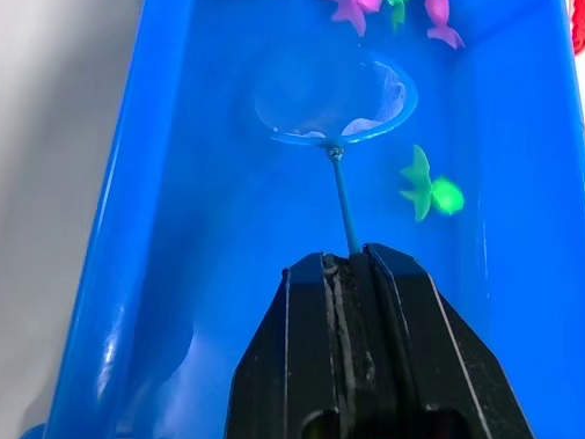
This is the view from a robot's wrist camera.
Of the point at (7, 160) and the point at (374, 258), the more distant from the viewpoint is the point at (7, 160).
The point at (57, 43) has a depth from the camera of 18.2cm.
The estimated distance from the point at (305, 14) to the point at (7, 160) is 13.8cm.
